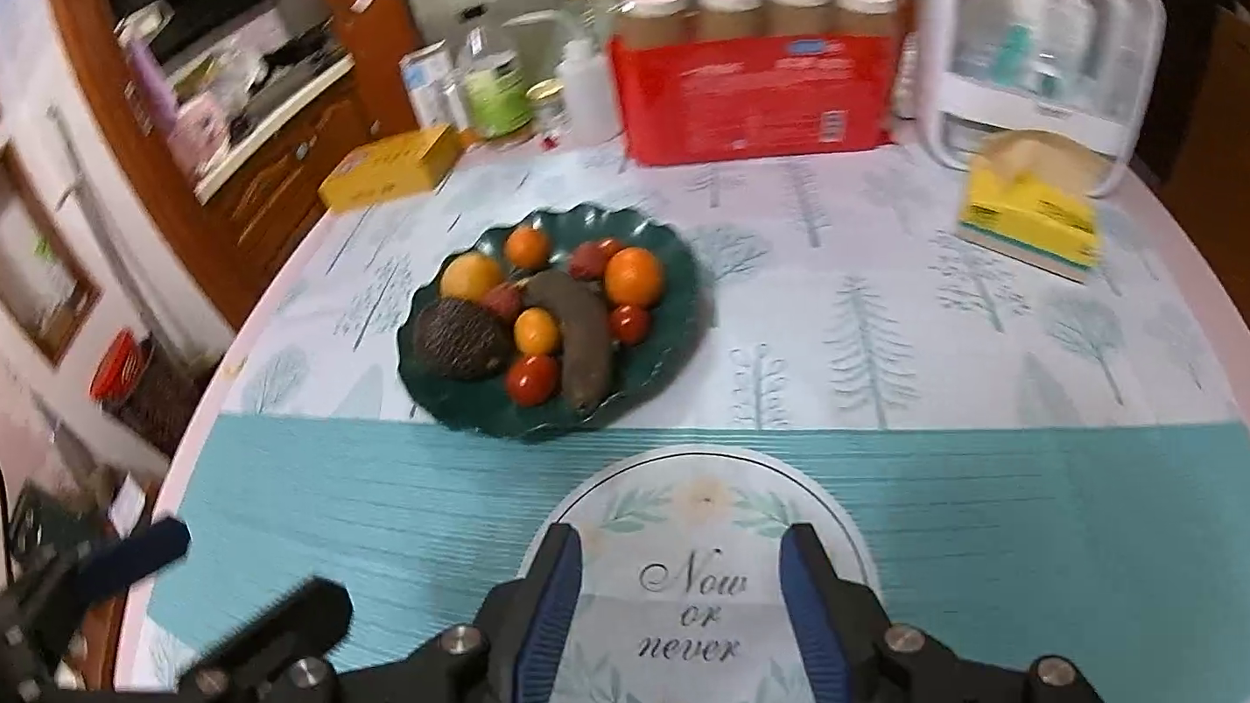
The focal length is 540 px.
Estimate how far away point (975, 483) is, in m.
0.29
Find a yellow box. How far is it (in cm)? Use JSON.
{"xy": [393, 167], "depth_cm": 54.3}
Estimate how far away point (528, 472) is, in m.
0.33
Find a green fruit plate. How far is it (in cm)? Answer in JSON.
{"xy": [460, 404], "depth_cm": 35.5}
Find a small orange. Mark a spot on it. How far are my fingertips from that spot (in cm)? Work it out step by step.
Where the fingertips would meet: pixel (684, 544), depth: about 12.9 cm
Small orange: pixel (631, 274), depth: about 36.7 cm
Forward = object depth - fingertip depth = 36.7 - 12.9 = 23.8 cm
Right of the fingertips: about -3.5 cm
Down from the fingertips: about -12.2 cm
Straight-line distance = sqrt(forward^2 + right^2 + down^2) = sqrt(23.8^2 + (-3.5)^2 + (-12.2)^2) = 27.0 cm
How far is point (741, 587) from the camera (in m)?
0.27
